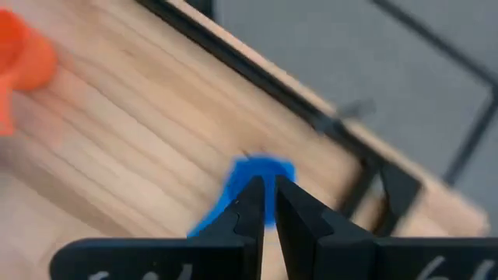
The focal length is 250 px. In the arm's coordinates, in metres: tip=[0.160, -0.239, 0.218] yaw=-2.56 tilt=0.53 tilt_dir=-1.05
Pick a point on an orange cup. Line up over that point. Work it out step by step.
Orange cup: at (28, 61)
Spot straight below the gripper: (247, 183)
Error right in the picture ≈ -0.256 m
Error up in the picture ≈ 0.137 m
Picture right, in the arm's axes = (cos(yaw), sin(yaw)) = (cos(-2.56), sin(-2.56)) = (-0.836, -0.549)
Picture up, in the arm's axes = (-sin(yaw), cos(yaw)) = (0.549, -0.836)
Move = error right × picture right + error up × picture up = -0.256 × (-0.836, -0.549) + 0.137 × (0.549, -0.836) = (0.289, 0.026) m
New position = tip + move = (0.160, -0.239) + (0.289, 0.026) = (0.449, -0.213) m
Length of the move = √(0.289² + 0.026²) = 0.290 m
Already lined up (within 0.02 m)? 0.290 ≥ 0.02, so no
